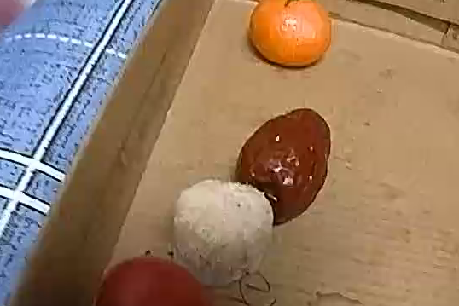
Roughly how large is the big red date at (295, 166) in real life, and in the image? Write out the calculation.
Physical size ≈ 2.9 cm
Edge pixels: (261, 125), (318, 194)
Apparent size = √((318 − 261)² + (194 − 125)²) = 89 px
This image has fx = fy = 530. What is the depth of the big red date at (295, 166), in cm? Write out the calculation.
Distance from the camera = focal length × physical size / apparent size = 530 × 2.9 / 89 = 17.3 cm
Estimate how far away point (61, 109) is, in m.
0.187
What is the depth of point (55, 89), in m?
0.193
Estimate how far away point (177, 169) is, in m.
0.183
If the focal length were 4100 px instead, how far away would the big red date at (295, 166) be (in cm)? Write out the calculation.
Distance from the camera = focal length × physical size / apparent size = 4100 × 2.9 / 89 = 133.6 cm
